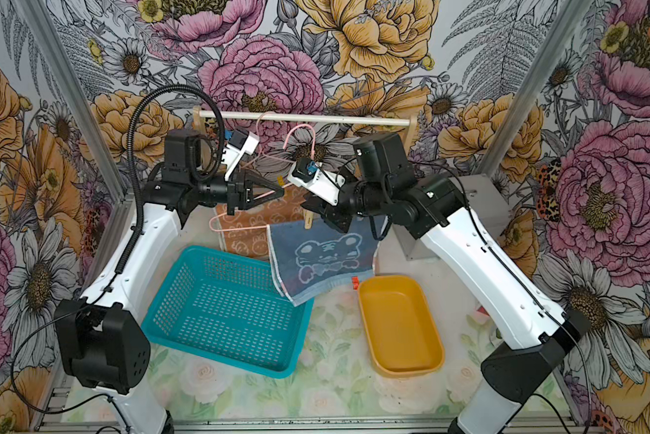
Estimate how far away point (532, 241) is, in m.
1.004
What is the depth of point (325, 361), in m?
0.879
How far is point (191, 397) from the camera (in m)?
0.827
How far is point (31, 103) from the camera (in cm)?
84.2
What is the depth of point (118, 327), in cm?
44.5
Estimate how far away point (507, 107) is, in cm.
104.7
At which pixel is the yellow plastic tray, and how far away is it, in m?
(401, 327), 0.915 m
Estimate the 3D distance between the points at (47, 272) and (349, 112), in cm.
88.3
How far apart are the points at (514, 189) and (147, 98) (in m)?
1.018
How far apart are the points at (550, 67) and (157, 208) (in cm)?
99.1
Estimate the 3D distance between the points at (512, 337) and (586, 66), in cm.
72.6
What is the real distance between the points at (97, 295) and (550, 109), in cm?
108.5
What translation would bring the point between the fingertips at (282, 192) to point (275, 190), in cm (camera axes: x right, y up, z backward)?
-1.3, 0.3, 0.7
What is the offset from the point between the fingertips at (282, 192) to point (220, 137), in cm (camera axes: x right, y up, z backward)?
-10.6, 8.9, 6.1
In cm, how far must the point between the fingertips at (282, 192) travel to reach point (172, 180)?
19.7
